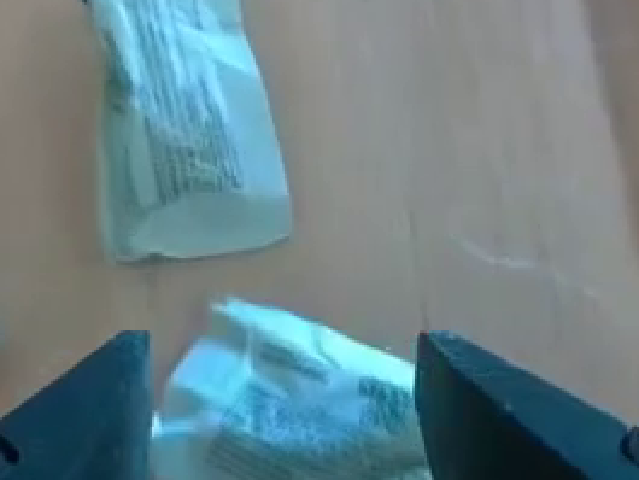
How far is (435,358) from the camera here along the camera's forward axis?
0.341 feet

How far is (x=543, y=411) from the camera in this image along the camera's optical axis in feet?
0.276

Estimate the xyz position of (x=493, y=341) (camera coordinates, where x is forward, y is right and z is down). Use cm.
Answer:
(12.9, 2.7, 1.6)

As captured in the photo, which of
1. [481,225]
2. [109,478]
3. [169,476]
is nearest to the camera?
[109,478]

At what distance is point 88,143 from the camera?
13.6 centimetres

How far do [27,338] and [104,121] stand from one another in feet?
0.127

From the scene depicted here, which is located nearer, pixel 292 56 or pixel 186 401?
pixel 186 401

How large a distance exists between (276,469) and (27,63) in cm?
8.5

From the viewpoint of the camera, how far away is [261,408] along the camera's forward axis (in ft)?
0.383

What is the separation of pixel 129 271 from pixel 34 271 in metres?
0.016

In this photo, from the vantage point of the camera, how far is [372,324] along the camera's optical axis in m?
0.129

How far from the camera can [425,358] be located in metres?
0.108

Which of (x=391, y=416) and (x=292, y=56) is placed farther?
(x=292, y=56)

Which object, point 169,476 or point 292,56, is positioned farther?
point 292,56

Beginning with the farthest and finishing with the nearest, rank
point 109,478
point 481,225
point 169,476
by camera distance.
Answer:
point 481,225 > point 169,476 > point 109,478

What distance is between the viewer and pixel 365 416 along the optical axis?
117 millimetres

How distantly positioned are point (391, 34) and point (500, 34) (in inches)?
0.75

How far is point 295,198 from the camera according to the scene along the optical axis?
0.134m

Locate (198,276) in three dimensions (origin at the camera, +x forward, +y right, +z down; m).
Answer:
(0.130, -0.020, 0.006)

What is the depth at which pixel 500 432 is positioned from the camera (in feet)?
0.279

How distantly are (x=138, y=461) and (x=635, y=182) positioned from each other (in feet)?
0.307

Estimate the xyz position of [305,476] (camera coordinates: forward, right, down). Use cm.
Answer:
(11.3, -0.2, 3.4)

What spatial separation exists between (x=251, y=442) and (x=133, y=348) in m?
0.027
